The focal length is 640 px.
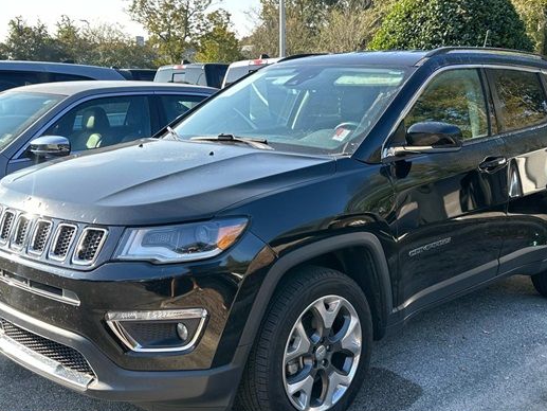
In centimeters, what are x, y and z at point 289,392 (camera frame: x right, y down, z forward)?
(7, 86, 293)

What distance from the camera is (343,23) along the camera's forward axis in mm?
28017

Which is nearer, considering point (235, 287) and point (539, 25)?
point (235, 287)

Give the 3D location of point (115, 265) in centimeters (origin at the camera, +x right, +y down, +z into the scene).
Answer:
(-63, 24, 254)

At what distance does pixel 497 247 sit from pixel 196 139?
2032mm

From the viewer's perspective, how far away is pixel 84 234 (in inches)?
103

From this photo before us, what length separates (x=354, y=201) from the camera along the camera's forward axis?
309cm

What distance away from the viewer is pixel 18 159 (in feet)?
15.2

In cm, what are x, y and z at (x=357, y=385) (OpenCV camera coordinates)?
(43, 92, 323)

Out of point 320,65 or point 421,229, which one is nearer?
point 421,229

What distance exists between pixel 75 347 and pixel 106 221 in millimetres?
540

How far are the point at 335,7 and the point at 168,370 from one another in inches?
1583

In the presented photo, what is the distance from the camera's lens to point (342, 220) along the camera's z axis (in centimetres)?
303

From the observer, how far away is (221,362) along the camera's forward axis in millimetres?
2658

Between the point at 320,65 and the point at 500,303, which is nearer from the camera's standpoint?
the point at 320,65

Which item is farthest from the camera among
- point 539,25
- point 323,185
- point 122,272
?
point 539,25

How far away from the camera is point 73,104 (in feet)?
16.6

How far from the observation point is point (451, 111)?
12.7 feet

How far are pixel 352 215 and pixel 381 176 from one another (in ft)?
1.07

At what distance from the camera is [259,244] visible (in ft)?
8.81

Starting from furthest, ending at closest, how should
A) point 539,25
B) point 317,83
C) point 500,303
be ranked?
point 539,25 > point 500,303 > point 317,83

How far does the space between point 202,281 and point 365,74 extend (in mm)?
1867

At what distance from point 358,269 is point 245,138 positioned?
3.41 feet
